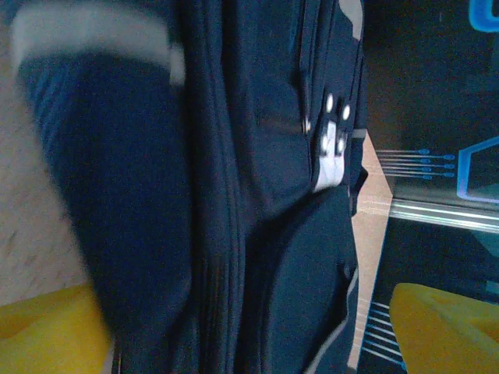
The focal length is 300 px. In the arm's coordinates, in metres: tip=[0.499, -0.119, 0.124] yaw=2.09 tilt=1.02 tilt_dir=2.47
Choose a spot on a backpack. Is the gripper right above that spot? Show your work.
Backpack: pixel (203, 138)
Going straight down, the gripper lands at: (189, 275)
Offset right in the picture ≈ 0.013 m
Offset up in the picture ≈ 0.049 m
Picture right, in the arm's axes = (cos(yaw), sin(yaw)) = (cos(2.09), sin(2.09)) = (-0.496, 0.868)
Picture up, in the arm's axes = (-sin(yaw), cos(yaw)) = (-0.868, -0.496)
Move = offset right × picture right + offset up × picture up = 0.013 × (-0.496, 0.868) + 0.049 × (-0.868, -0.496) = (-0.049, -0.013) m
Target = tip + move = (0.499, -0.119) + (-0.049, -0.013) = (0.450, -0.132) m
Length of the move = √((-0.049)² + (-0.013)²) = 0.051 m
Lined up (within 0.02 m)? 0.051 ≥ 0.02, so no
